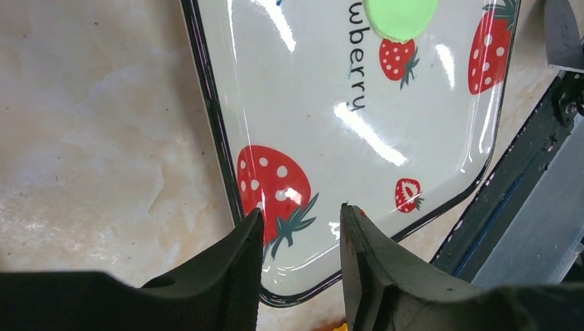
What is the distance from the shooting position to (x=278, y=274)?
252 mm

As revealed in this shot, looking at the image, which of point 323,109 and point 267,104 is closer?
point 267,104

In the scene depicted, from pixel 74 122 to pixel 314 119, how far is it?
12.6 centimetres

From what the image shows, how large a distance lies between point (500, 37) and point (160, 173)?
28.5cm

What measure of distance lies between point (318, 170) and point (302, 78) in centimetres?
6.5

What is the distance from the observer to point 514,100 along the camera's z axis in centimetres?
36.4

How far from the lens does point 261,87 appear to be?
193 mm

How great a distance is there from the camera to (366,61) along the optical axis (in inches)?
8.94

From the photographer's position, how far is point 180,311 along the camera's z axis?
4.8cm

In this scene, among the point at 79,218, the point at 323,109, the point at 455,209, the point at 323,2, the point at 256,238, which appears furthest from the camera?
the point at 455,209

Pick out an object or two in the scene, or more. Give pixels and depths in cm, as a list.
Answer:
- tray (298, 94): 20.8 cm
- wrapper (401, 2): 21.9 cm

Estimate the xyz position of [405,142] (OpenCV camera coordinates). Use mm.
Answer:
(90, -18, 280)

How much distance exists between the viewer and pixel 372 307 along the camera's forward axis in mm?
83

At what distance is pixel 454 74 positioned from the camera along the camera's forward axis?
0.934 ft

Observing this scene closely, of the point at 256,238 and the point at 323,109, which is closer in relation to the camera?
the point at 256,238

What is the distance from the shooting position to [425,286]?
0.073 m

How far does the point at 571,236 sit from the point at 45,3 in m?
0.844

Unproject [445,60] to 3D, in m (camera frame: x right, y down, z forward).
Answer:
(0.119, -0.081, 0.272)
